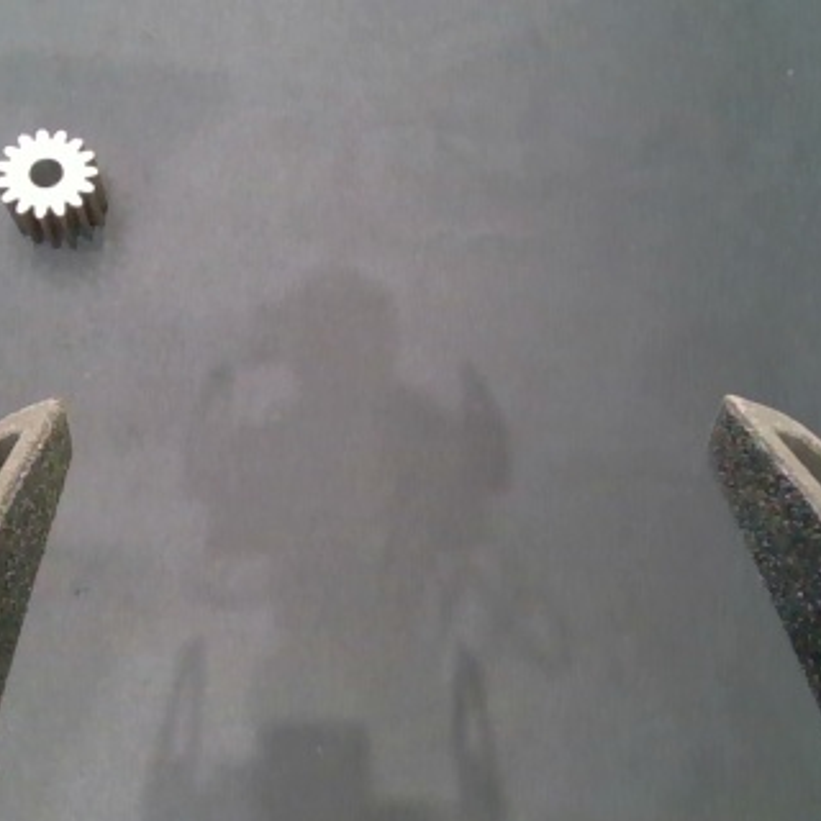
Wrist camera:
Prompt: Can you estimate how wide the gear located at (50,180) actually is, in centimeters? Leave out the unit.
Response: 4.2

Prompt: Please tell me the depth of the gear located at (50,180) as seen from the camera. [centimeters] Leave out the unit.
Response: 35.5

